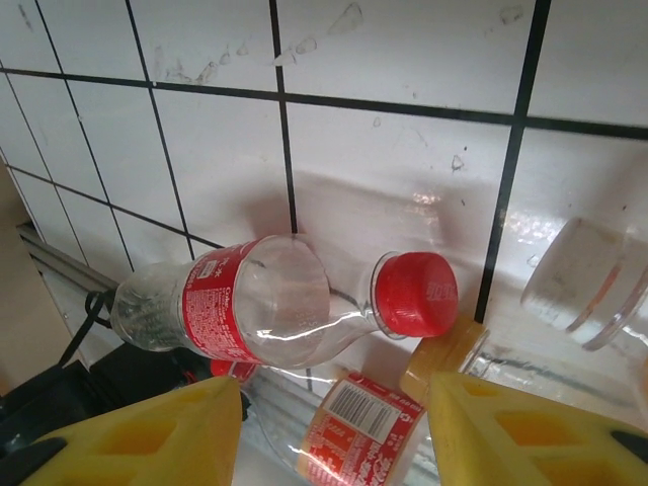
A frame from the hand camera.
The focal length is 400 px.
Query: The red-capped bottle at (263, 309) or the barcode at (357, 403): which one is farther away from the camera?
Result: the barcode
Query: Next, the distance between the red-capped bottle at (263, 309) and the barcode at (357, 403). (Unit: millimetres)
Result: 73 millimetres
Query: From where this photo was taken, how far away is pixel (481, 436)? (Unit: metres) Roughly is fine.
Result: 0.06 metres
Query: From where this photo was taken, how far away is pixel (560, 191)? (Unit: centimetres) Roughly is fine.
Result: 13 centimetres
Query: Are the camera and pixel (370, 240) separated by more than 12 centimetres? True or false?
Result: true
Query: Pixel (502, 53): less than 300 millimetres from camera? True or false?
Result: true
